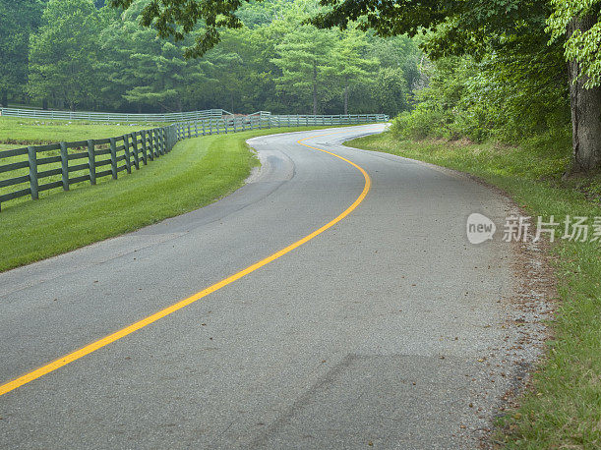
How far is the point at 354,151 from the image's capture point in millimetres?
31617

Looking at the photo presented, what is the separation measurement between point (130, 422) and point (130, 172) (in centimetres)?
1828

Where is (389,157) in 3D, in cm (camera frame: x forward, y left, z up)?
(2723, -406, 310)

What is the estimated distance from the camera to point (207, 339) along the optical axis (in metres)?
5.23

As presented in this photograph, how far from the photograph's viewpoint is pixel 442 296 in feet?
20.9

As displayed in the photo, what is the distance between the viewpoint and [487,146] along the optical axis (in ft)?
84.5

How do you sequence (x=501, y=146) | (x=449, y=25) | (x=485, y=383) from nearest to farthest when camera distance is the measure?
(x=485, y=383), (x=449, y=25), (x=501, y=146)

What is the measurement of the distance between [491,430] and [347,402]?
938 mm

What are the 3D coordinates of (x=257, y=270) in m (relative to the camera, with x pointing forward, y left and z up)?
(7.63, 0.56, -0.59)

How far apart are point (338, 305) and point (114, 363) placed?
2364 millimetres

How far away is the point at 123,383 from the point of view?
4.38m

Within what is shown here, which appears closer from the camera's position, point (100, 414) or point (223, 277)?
point (100, 414)

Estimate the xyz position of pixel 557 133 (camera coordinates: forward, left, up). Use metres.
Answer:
(19.78, -8.53, 3.06)

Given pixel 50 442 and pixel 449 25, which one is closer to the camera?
pixel 50 442

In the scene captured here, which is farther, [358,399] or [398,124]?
[398,124]

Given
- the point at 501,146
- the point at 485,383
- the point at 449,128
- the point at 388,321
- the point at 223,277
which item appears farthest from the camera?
the point at 449,128

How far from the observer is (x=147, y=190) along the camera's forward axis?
16.1 meters

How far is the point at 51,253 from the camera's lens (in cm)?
918

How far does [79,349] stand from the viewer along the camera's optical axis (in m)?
5.06

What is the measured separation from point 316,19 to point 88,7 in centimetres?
6681

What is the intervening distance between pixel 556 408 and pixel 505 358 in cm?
96

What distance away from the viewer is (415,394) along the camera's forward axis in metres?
4.14

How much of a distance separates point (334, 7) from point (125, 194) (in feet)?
26.2
